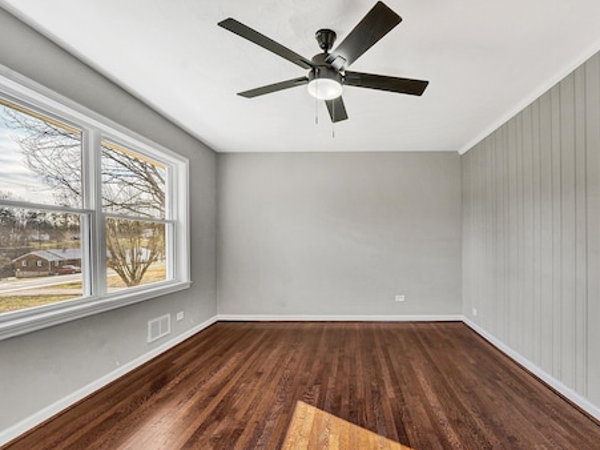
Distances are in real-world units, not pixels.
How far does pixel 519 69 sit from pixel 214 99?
2.77 meters

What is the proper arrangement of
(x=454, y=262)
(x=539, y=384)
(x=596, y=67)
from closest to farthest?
(x=596, y=67)
(x=539, y=384)
(x=454, y=262)

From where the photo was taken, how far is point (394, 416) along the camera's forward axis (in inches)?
73.9

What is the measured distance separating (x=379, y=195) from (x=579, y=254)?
272 centimetres

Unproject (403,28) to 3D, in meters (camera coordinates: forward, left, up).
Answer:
(1.87, -0.72, 1.29)

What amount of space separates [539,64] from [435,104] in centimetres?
90

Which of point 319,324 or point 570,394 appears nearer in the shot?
point 570,394

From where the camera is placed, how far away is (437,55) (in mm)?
2082

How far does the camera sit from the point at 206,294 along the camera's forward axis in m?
4.42

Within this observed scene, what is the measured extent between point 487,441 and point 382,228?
3.05 meters

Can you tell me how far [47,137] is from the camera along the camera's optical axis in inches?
102

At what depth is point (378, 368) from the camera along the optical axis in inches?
105

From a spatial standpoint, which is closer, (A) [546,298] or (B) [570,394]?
(B) [570,394]

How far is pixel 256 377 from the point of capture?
2666 mm

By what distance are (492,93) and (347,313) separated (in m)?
3.37

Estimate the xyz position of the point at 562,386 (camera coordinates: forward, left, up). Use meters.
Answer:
(1.91, -2.18, -1.34)

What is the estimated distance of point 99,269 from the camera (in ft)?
9.31

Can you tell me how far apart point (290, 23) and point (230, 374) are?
2.91m

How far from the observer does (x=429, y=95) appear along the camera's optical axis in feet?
8.67

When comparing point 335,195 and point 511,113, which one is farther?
point 335,195

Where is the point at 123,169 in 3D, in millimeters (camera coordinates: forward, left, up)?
(3292, 1718, 535)

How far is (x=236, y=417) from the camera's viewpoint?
2.06 metres

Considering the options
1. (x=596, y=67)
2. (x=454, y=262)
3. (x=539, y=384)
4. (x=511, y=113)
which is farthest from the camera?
(x=454, y=262)
